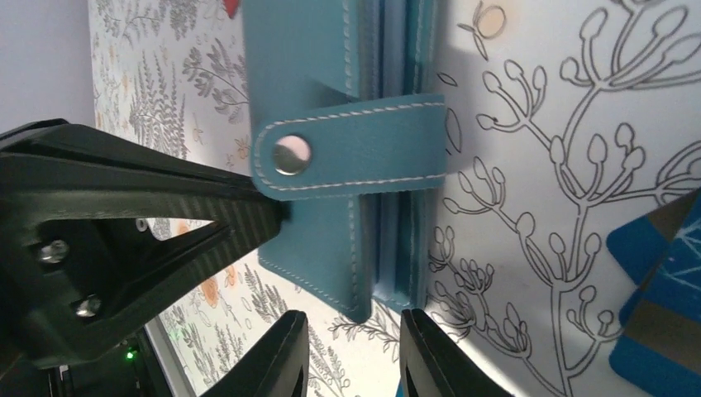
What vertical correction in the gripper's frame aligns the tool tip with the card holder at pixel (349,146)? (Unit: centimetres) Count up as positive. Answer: 4.7
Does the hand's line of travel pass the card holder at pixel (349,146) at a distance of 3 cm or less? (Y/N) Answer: N.
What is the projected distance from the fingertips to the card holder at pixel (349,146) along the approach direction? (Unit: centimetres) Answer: 0.9
